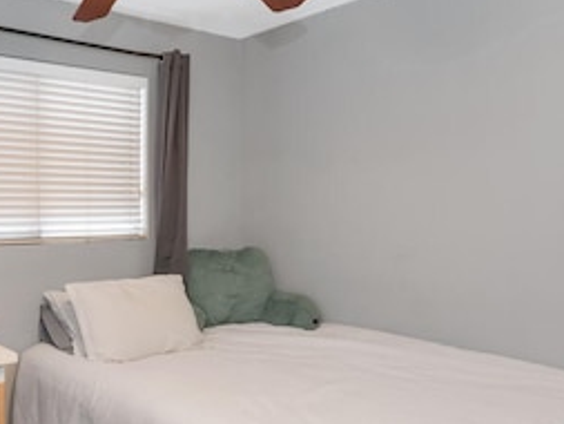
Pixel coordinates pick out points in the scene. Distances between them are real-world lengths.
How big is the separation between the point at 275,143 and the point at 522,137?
138cm

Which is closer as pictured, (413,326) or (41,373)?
(41,373)

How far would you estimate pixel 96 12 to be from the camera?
205cm

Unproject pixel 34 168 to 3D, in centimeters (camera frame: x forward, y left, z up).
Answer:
(290, 131, 23)

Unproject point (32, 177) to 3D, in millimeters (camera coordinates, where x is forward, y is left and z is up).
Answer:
(2888, 1316, 186)

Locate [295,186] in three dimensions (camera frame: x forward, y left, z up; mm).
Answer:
(3735, -40, 155)

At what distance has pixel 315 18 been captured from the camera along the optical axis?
12.0 ft

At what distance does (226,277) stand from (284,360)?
851 millimetres

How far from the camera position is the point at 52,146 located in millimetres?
2980

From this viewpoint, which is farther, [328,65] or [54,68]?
[328,65]

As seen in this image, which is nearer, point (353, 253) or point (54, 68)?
point (54, 68)

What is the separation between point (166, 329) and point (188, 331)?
0.14 meters

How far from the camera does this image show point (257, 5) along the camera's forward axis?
11.0ft

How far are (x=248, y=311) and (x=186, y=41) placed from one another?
170 cm

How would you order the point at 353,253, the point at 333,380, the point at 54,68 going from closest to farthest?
the point at 333,380 < the point at 54,68 < the point at 353,253

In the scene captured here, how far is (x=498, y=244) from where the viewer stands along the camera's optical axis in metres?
3.01

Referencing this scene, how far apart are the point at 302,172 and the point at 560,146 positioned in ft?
4.29

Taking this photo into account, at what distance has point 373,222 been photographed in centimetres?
340

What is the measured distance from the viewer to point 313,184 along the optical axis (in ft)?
12.0

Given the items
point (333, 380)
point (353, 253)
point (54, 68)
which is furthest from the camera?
point (353, 253)

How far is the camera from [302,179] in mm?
3706

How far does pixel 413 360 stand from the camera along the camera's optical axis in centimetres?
283

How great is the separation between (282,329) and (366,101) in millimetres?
1318
